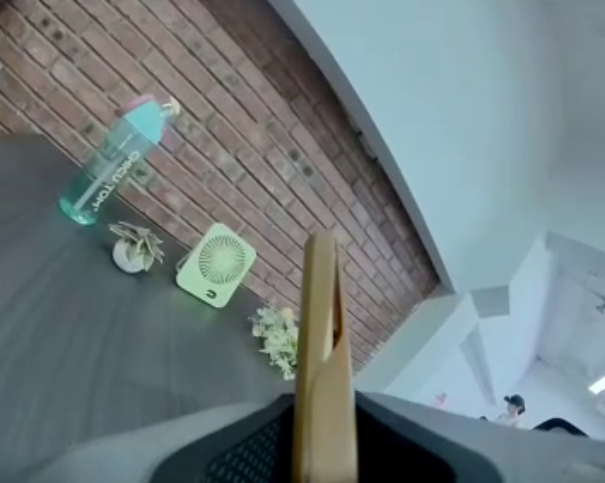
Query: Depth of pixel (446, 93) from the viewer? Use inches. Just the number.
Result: 32.3
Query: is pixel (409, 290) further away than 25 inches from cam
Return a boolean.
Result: true
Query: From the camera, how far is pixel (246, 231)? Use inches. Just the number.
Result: 33.0
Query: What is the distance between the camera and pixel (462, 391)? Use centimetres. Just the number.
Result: 247.7
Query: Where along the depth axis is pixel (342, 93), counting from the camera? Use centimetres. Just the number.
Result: 73.3
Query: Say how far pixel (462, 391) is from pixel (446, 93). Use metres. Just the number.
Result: 3.235
